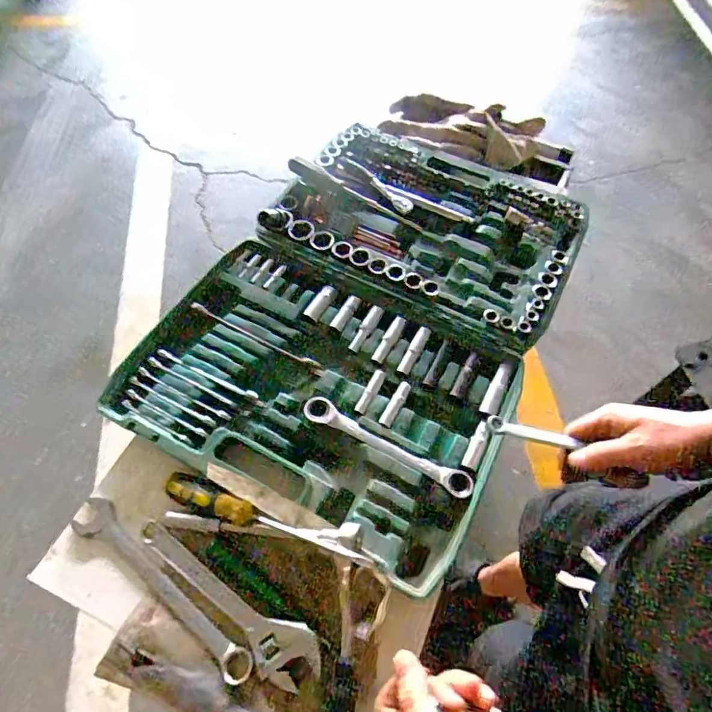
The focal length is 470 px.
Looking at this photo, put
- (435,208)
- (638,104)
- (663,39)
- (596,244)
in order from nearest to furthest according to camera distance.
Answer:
(435,208), (663,39), (638,104), (596,244)

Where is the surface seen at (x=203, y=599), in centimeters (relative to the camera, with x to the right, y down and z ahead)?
(-15.3, 24.6, 47.9)

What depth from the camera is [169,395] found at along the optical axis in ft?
1.87

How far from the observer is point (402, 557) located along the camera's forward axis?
1.557 feet

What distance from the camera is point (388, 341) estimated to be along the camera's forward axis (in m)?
0.60

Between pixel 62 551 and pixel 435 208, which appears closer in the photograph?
pixel 62 551

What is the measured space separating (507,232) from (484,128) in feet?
0.65

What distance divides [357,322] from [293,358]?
9.6cm

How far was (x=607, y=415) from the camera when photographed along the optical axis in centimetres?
42.9

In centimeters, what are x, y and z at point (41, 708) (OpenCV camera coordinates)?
(-73.5, 82.3, 112.7)

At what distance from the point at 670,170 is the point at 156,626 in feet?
5.95

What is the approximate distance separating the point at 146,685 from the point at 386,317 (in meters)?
0.46

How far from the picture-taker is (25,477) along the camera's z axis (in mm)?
1516

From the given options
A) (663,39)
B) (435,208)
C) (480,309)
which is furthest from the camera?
(663,39)

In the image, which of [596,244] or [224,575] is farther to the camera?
[596,244]

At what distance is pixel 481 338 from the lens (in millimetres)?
590

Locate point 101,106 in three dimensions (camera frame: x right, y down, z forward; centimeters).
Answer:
(-111.3, -109.5, 203.9)

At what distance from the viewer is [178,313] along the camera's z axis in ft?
2.03

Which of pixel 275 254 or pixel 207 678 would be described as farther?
pixel 275 254

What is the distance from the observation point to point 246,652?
454 millimetres

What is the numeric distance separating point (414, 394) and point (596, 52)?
1.70 m

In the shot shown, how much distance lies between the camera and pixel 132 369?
1.920 ft

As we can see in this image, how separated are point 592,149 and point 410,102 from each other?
1.04 metres
